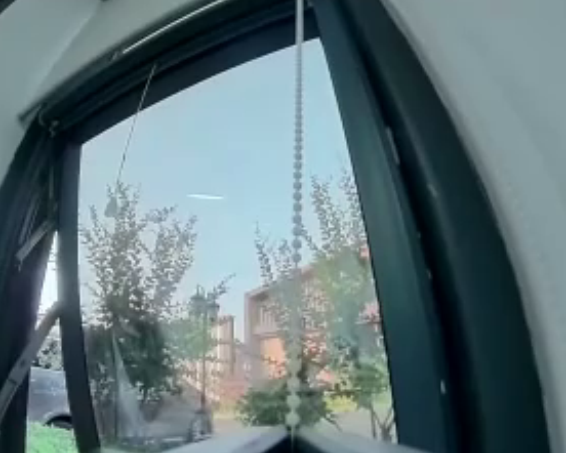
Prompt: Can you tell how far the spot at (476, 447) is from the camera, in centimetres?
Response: approximately 13.1 centimetres

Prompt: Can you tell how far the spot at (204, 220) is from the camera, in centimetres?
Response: approximately 54.5 centimetres

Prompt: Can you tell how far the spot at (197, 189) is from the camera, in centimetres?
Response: approximately 56.8 centimetres

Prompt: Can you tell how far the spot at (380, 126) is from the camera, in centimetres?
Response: approximately 28.8 centimetres

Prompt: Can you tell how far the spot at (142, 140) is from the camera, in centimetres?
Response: approximately 66.5 centimetres

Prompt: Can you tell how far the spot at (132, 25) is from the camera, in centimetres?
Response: approximately 56.2 centimetres

